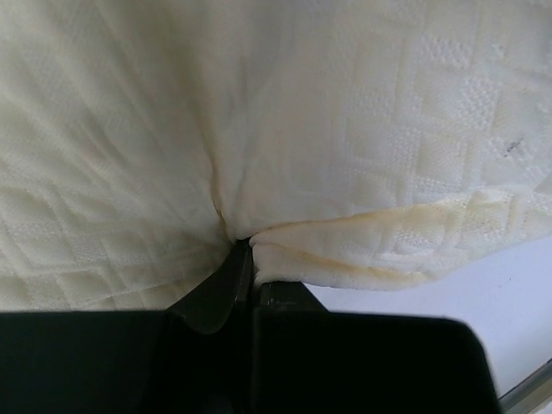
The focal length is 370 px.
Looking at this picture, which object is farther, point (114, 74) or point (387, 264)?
point (387, 264)

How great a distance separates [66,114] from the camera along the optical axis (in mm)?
84

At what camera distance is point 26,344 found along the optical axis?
30 mm

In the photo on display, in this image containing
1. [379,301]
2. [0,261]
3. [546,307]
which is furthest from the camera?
[546,307]

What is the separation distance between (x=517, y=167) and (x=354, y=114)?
0.124 ft

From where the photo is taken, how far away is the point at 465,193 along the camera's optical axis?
0.089 metres

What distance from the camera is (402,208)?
0.315 feet

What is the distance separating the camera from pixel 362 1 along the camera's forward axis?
0.070 meters

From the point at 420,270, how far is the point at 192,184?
0.075 metres

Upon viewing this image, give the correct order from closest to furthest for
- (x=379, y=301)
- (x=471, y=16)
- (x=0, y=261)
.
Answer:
(x=471, y=16), (x=0, y=261), (x=379, y=301)

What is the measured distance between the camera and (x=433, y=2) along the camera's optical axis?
0.219ft

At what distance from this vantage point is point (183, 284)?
5.50 inches

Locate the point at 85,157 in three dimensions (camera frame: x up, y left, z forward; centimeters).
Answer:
(1.3, 5.0, 9.4)

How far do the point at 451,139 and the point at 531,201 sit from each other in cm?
2.8

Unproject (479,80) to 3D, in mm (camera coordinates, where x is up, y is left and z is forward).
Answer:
(25, -40, 72)

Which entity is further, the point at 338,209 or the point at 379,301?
the point at 379,301

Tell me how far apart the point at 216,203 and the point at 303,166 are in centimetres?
3.8

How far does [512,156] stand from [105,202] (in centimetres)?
10.5

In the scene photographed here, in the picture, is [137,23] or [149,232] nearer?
[137,23]

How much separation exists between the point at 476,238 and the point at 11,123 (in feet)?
0.390

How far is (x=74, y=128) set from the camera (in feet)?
0.286

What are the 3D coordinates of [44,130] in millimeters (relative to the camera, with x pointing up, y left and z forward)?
(18, 55, 85)

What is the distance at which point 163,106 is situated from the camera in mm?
92
